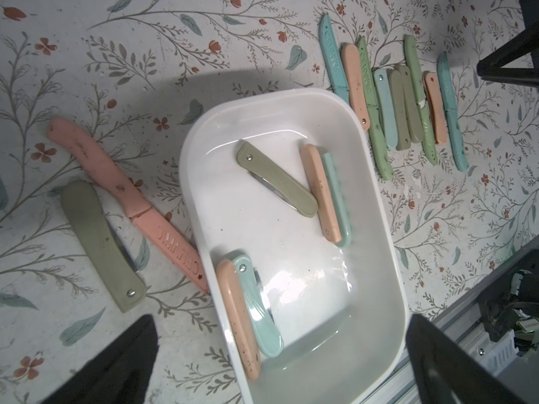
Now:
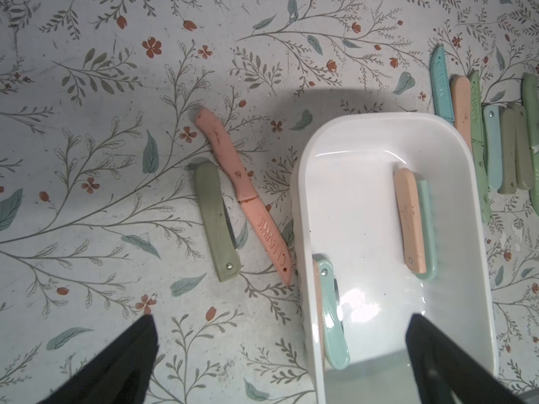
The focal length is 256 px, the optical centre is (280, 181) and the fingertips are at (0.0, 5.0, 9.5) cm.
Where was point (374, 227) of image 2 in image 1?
[288, 209]
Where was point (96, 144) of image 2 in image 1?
out of view
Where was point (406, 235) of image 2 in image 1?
[320, 208]
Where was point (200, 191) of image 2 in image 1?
[73, 218]
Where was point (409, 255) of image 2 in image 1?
[325, 228]
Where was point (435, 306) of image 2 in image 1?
[355, 268]
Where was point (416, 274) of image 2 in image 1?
[334, 243]
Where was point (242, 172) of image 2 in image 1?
[126, 184]
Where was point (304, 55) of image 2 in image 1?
[180, 38]
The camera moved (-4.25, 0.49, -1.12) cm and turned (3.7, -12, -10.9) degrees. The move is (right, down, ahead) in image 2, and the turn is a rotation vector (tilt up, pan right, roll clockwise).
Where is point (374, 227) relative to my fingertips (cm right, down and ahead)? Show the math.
Same point in image 1: (288, 209)
Lens distortion: small
Corrected for the turn = (288, 209) rotated by (-3.7, 12, 10.9) degrees = (336, 233)
Parallax in x = 336 − 374 = -38 px
Pixels from centre = 336 − 280 = 56 px
Depth = (focal length × move right − pixels from centre × move ahead) ÷ parallax = (256 × (-4.25) − 56 × (-1.12)) ÷ (-38) = (-1088 − (-62.72)) ÷ (-38) = -1025.28 ÷ (-38) = 27.0 cm
Right of the camera ≈ 10.0 cm
Down from the camera ≈ 4.6 cm
From the fingertips = (right, down, depth) − fingertips = (10.0, 4.6, 27.0) − (0.0, 5.0, 9.5) = (10.0, -0.4, 17.5) cm
Would the fingertips close on that exact spot? no
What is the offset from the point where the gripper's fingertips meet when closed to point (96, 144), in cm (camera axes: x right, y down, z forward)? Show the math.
Same point in image 1: out of view, so can't triangulate
Depth by eye ≈ 21.5 cm
Right of the camera ≈ -15.5 cm
Down from the camera ≈ -2.9 cm
From the fingertips = (right, down, depth) − fingertips = (-15.5, -2.9, 21.5) − (0.0, 5.0, 9.5) = (-15.5, -7.9, 12.0) cm
Would the fingertips close on that exact spot? no
